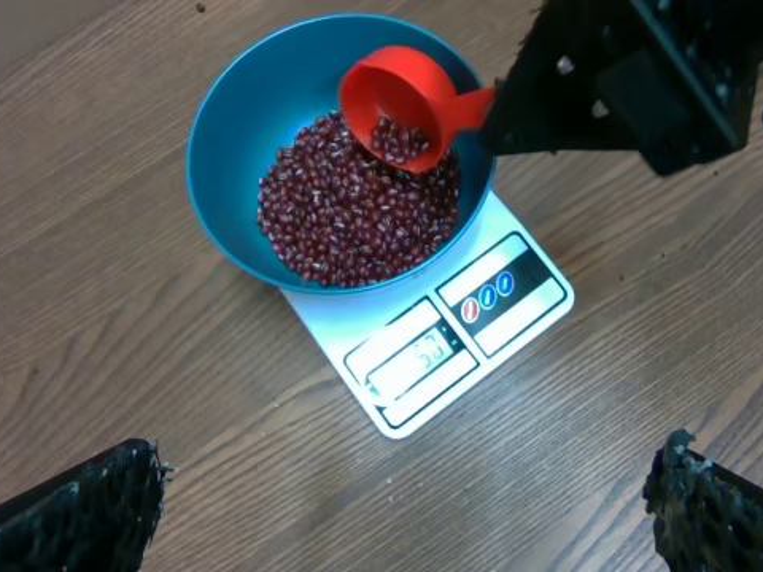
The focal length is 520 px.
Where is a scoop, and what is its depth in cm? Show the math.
Location: (398, 86)
Edges: (343, 76), (455, 132)
Size in the image = √((455 - 343)² + (132 - 76)²) = 125 px
True size ≈ 6.5 cm
Depth = focal length × true size / size in the image = 520 × 6.5 / 125 = 27.0 cm
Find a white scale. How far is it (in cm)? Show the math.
Location: (415, 336)
Edges: (337, 369), (527, 233)
Size in the image = √((527 - 337)² + (369 - 233)²) = 234 px
True size ≈ 15.2 cm
Depth = focal length × true size / size in the image = 520 × 15.2 / 234 = 33.8 cm
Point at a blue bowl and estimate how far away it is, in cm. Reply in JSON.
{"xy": [274, 89], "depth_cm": 32.0}
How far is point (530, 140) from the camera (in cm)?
22.4
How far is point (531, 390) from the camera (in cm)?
33.4
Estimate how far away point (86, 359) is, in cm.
35.8
